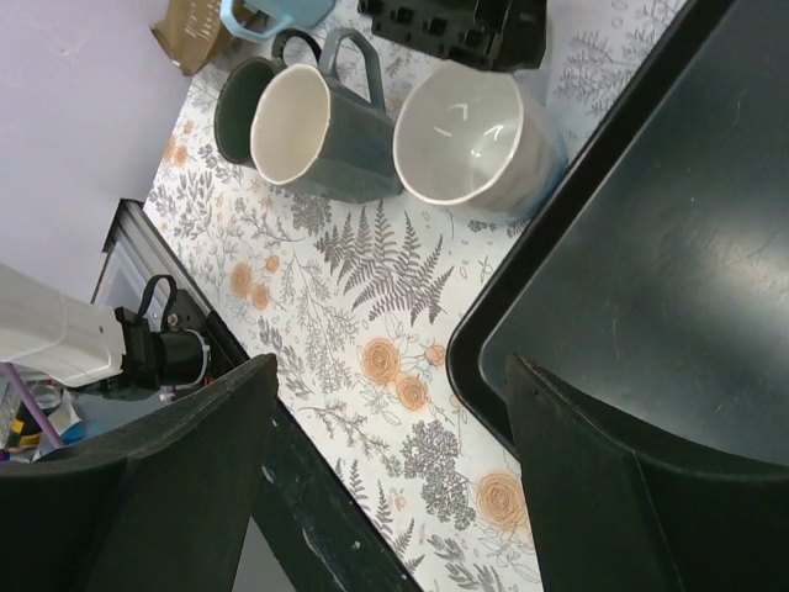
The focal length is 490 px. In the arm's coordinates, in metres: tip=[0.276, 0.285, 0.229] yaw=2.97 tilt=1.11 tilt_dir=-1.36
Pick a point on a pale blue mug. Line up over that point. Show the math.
Pale blue mug: at (289, 17)
Where the gripper would land: (585, 360)
Gap right in the image ≈ -0.246 m
Gap up in the image ≈ 0.323 m
Image right, in the arm's axes = (cos(yaw), sin(yaw)) = (cos(2.97), sin(2.97)) = (-0.985, 0.171)
Image up, in the arm's axes = (-sin(yaw), cos(yaw)) = (-0.171, -0.985)
Move = gap right · image right + gap up · image up = -0.246 · (-0.985, 0.171) + 0.323 · (-0.171, -0.985) = (0.187, -0.360) m
Target = tip + move = (0.276, 0.285) + (0.187, -0.360) = (0.463, -0.075) m
Length of the move = √(0.187² + (-0.360)²) = 0.406 m
Lined up already (within 0.02 m)? 0.406 ≥ 0.02, so no
